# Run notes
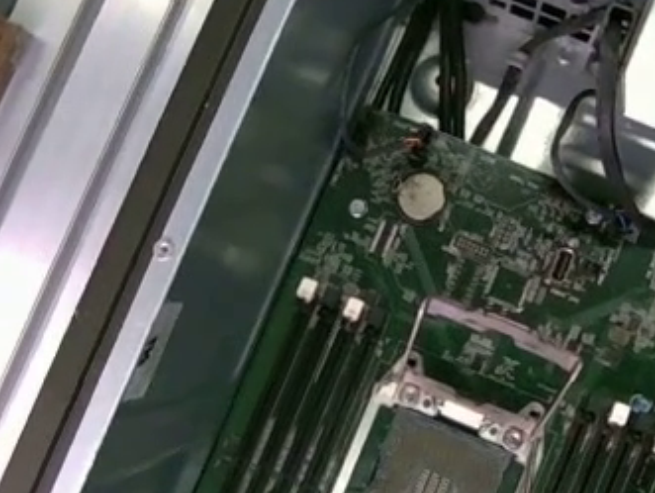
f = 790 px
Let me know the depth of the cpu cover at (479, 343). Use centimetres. 32.4cm
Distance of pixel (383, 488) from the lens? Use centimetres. 32.2cm
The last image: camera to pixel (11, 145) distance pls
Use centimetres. 39.1cm
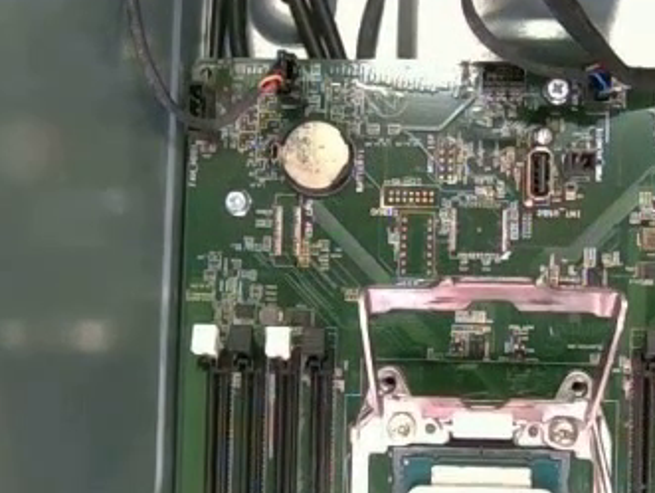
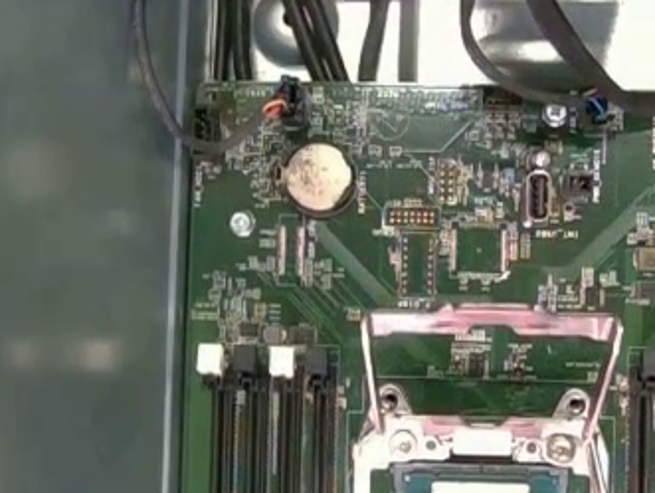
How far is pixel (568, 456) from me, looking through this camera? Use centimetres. 22.0cm
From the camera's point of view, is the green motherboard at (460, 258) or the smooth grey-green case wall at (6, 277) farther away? the green motherboard
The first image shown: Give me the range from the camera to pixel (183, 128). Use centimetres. 19.5cm
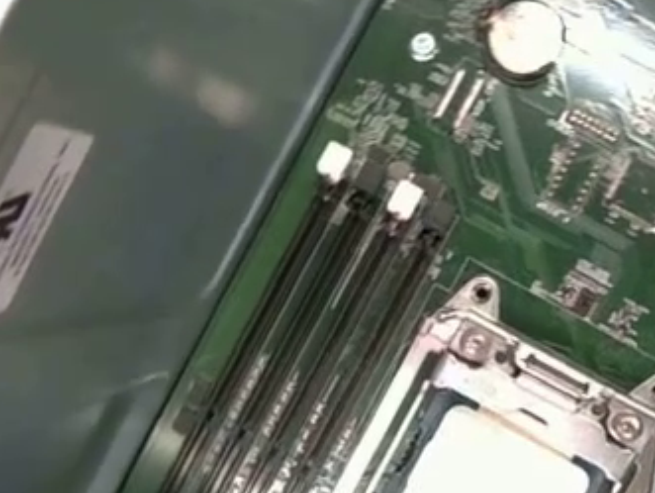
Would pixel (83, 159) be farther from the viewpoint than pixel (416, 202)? no
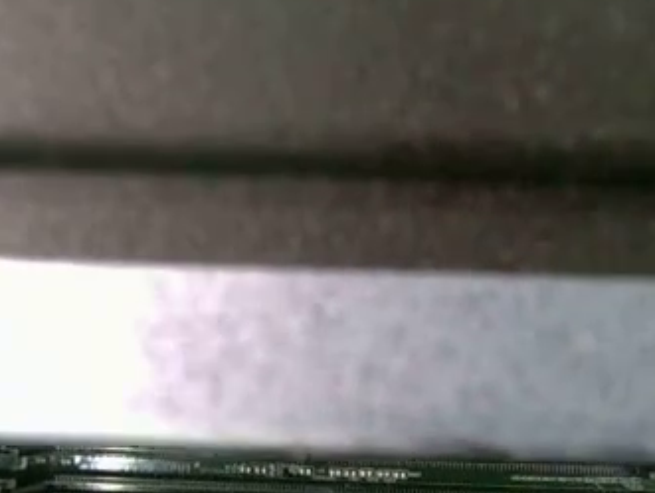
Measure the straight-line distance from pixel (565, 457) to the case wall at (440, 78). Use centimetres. 1.4cm
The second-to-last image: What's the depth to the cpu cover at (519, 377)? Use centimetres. 20.4cm
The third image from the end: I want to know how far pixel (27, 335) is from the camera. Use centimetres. 16.5cm
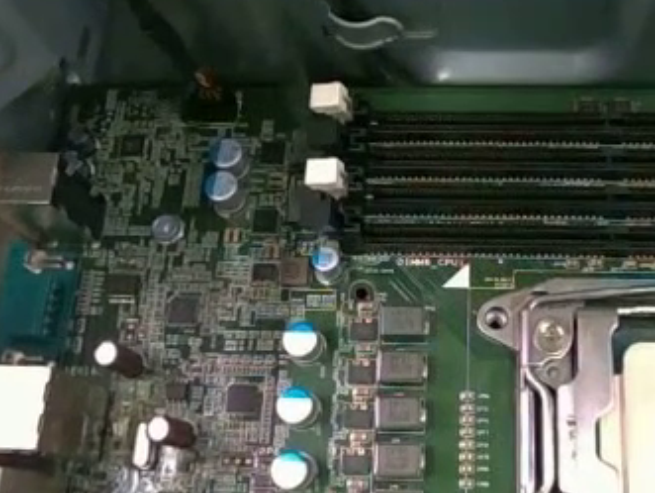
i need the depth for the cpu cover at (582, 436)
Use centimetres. 16.3cm
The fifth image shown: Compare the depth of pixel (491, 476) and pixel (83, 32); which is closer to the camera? pixel (83, 32)
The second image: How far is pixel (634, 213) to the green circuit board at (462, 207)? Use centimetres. 5.1cm
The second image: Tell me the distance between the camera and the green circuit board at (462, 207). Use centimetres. 23.0cm
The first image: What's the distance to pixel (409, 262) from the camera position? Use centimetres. 33.3cm
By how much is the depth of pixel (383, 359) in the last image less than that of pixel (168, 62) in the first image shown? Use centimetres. 20.8cm
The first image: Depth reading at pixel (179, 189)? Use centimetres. 19.5cm
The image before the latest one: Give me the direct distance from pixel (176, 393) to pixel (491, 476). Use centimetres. 15.0cm
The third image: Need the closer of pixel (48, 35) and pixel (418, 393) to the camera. pixel (48, 35)
